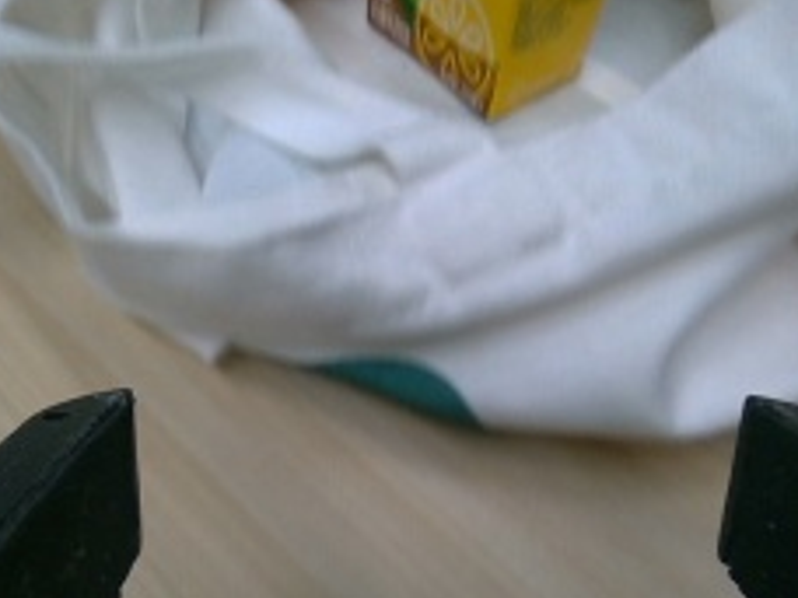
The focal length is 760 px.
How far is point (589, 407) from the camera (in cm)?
15.7
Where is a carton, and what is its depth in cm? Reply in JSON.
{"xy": [491, 15], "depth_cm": 20.7}
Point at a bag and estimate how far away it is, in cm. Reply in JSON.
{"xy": [596, 253], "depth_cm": 15.4}
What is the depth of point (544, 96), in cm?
23.8
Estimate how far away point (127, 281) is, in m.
0.175
